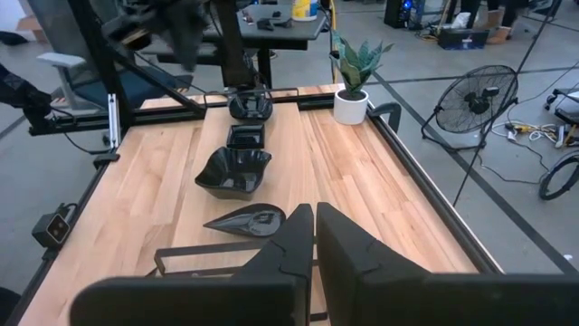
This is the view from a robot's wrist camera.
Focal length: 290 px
> How far is the point at (403,164) from me, looking through this camera in mm? Just the number.
699
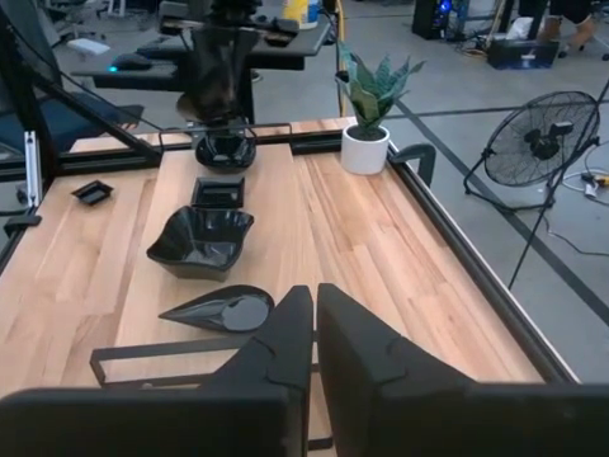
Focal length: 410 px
> How far is the point at (256,57) from me, looking through this camera in mm? Just the number.
1110
